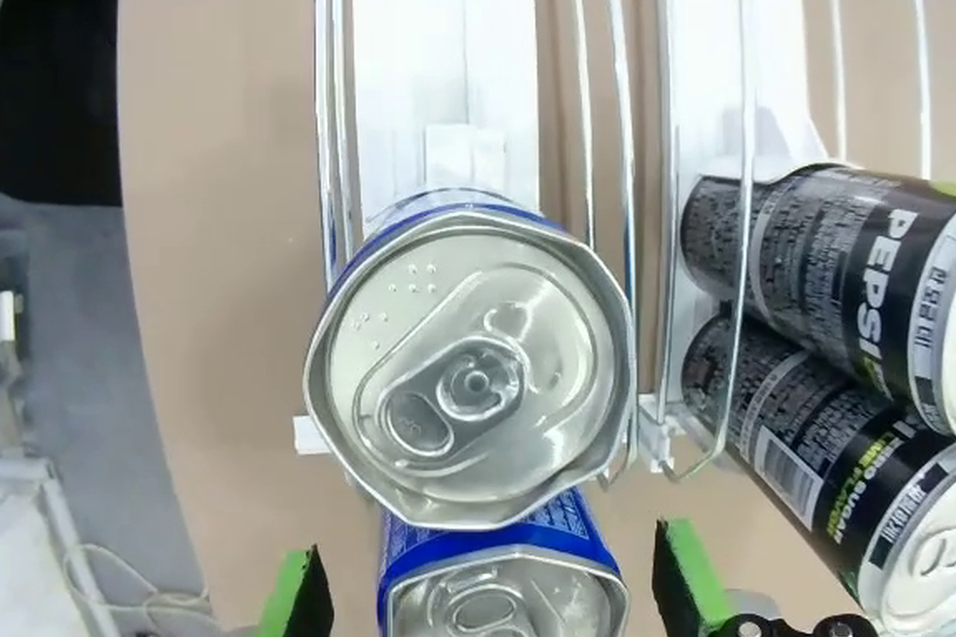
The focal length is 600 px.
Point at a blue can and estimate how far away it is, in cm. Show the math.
Location: (471, 368)
Endpoints: (390, 509), (560, 229)
Size in pixels = √((560 - 390)² + (509 - 229)²) = 328 px
Real size ≈ 4.9 cm
Depth = focal length · real size / size in pixels = 600 · 4.9 / 328 = 9.0 cm
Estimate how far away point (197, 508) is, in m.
0.26
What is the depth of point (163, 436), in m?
0.24
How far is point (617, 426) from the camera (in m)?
0.10
